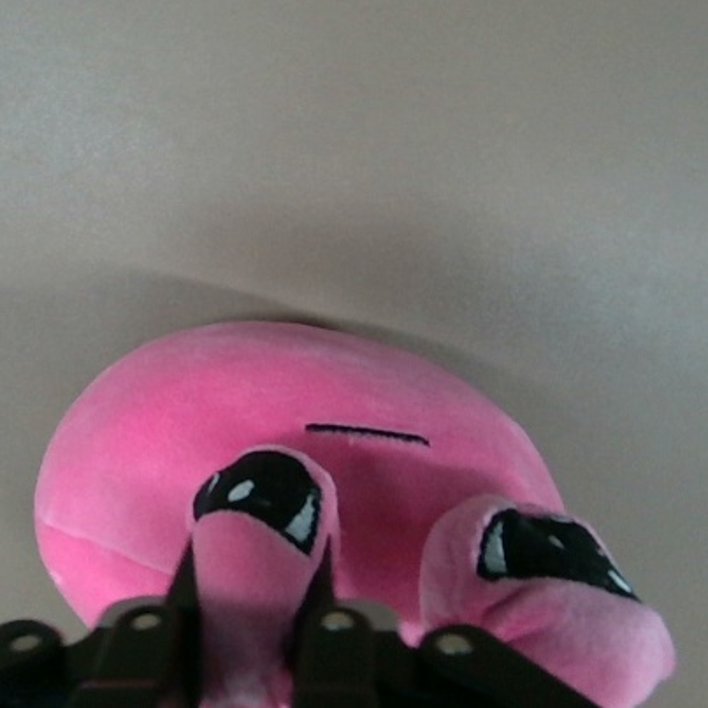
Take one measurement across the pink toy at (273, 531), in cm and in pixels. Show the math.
Real size ~ 16.9 cm
Opposite edges: (42, 552), (562, 506)
Size in pixels = sqrt((562 - 42)**2 + (552 - 506)**2) = 522 px
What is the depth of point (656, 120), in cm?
29.5
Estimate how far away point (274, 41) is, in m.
0.274
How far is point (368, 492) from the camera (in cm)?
18.8
